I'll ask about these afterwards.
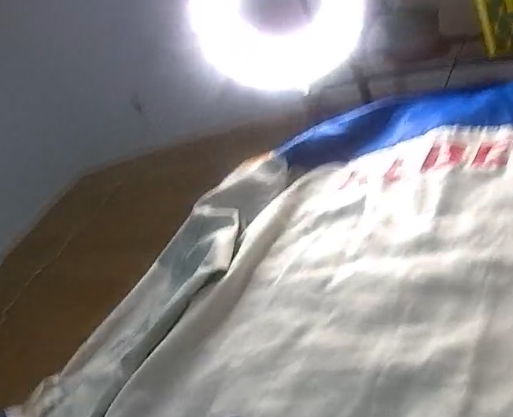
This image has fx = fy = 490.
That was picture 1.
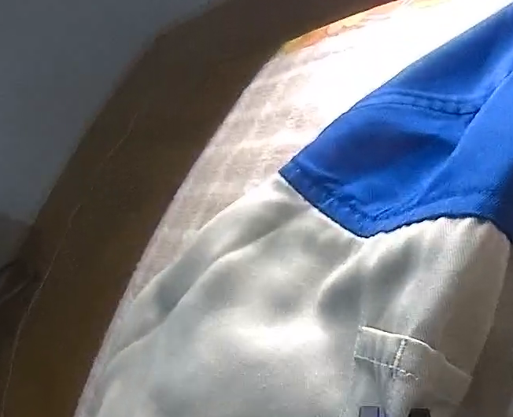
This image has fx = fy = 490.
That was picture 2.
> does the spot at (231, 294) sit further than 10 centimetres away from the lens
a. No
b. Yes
b
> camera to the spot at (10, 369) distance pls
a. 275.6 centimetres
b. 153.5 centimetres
b
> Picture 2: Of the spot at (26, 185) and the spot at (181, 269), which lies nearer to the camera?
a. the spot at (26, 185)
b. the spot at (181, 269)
b
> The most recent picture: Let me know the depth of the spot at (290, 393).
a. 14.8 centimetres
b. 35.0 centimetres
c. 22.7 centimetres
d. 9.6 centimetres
a
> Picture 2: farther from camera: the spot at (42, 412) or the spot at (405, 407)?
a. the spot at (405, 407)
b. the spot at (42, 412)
b
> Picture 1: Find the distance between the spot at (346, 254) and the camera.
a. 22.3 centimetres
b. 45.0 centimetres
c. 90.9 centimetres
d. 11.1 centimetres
b
